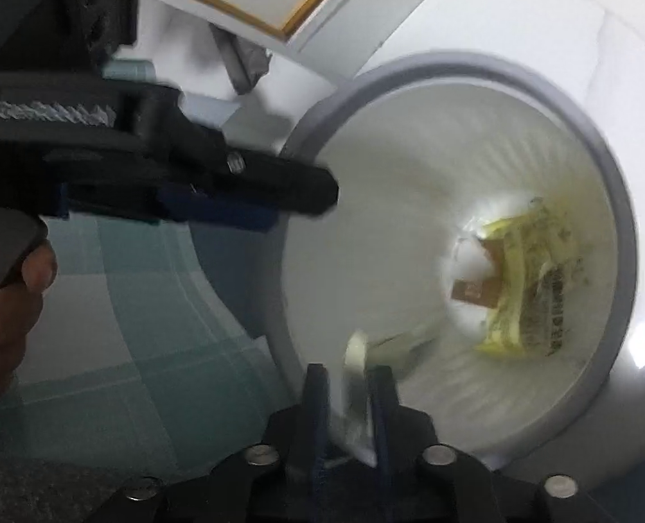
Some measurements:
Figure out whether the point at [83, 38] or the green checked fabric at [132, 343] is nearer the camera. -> the point at [83, 38]
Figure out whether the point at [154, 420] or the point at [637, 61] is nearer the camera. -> the point at [154, 420]
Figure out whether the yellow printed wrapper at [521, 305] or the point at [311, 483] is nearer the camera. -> the point at [311, 483]
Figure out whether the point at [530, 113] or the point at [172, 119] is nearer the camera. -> the point at [172, 119]
